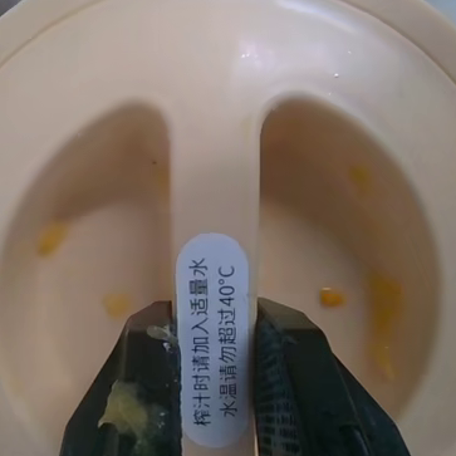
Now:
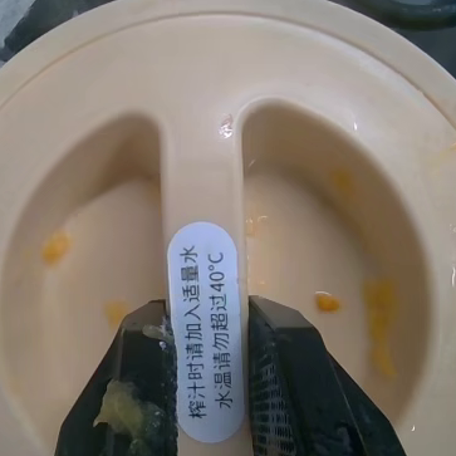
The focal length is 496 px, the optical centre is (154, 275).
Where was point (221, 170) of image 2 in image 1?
moved
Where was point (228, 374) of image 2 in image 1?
moved
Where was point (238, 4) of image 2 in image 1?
out of view
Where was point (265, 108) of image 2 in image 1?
moved
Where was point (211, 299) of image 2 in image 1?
moved
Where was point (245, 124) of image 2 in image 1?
moved
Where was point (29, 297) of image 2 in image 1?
moved
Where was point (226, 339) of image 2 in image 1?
moved
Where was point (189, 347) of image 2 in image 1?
moved
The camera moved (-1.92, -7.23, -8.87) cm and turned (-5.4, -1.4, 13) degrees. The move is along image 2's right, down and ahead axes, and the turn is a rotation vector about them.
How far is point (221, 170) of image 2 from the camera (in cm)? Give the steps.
Match in image 1: it moved, so can't triangulate
Estimated depth ~ 10.0 cm
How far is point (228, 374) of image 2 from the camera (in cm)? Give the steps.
Match in image 1: it moved, so can't triangulate
Estimated depth ~ 9.3 cm
